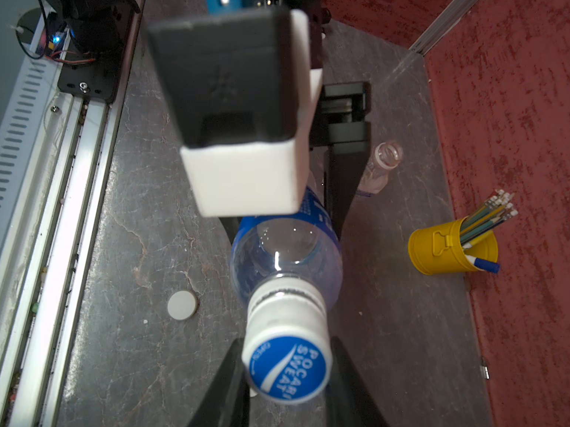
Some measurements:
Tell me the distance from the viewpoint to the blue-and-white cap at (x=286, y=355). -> Roughly 2.9 inches from the viewpoint.
